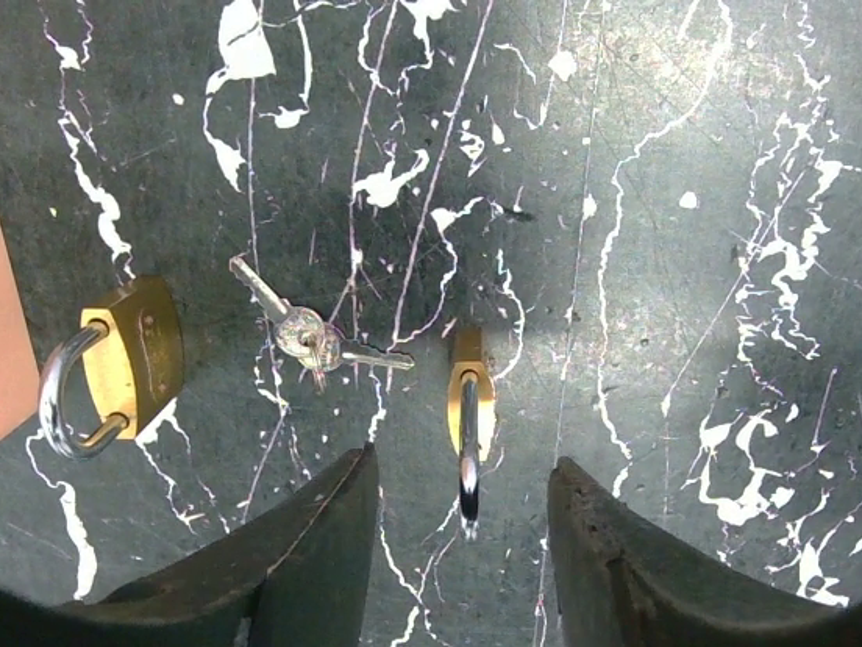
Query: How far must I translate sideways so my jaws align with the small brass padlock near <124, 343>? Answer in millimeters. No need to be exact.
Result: Around 84 mm to the left.
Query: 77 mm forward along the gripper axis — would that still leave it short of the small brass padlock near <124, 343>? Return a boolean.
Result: False
